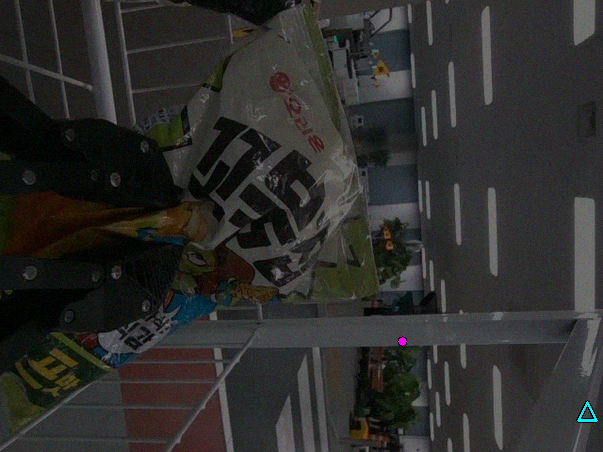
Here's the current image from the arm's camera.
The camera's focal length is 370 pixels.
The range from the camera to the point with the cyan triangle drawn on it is 5.5 in.
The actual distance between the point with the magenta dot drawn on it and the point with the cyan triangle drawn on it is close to 4.3 in.
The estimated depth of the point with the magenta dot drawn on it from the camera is 9.4 in.
